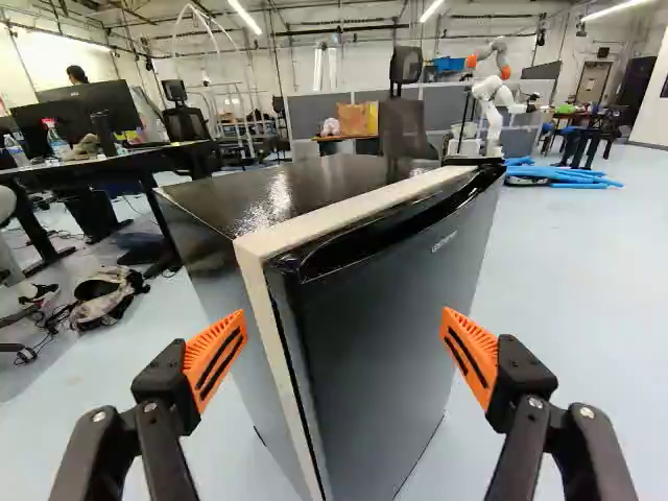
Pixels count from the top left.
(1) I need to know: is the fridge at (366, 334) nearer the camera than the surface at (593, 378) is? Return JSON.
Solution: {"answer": true}
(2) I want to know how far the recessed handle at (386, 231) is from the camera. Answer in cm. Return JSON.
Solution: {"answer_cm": 24.6}
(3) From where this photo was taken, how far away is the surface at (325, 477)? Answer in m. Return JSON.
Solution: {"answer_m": 0.315}
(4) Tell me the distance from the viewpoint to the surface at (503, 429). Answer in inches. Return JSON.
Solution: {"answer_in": 4.4}
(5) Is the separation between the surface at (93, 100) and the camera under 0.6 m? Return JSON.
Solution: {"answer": false}
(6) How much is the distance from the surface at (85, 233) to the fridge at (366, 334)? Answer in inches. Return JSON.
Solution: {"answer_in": 144.2}
